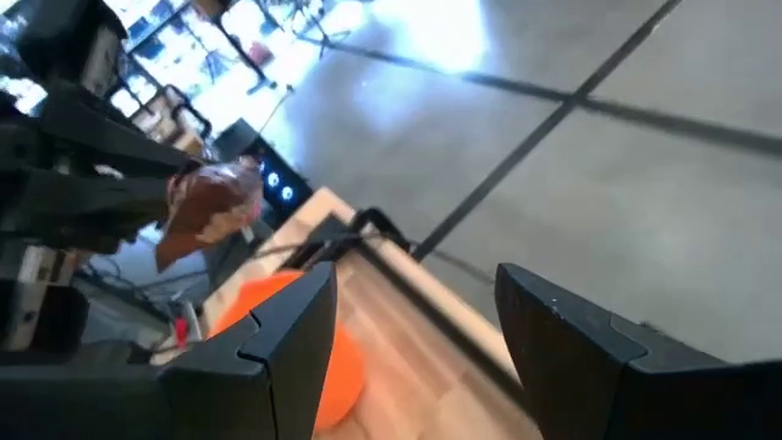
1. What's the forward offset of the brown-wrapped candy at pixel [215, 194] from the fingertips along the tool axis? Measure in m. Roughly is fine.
Along where the gripper points, the separation between its tips and the brown-wrapped candy at pixel [215, 194] is 0.06 metres.
